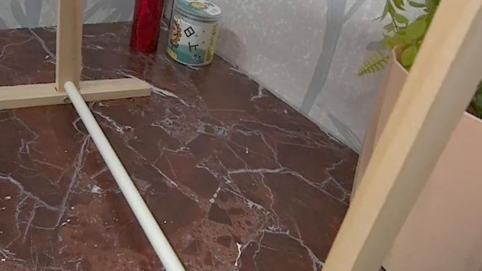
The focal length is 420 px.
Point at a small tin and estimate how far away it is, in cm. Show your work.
Location: (198, 15)
Opposite edges: (170, 27), (217, 36)
Size in the image = √((217 - 170)² + (36 - 27)²) = 48 px
Real size ≈ 7.8 cm
Depth = focal length · real size / size in the image = 420 · 7.8 / 48 = 68.2 cm
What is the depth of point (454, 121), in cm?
15.1
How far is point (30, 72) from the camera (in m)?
0.576
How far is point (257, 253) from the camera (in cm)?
41.2
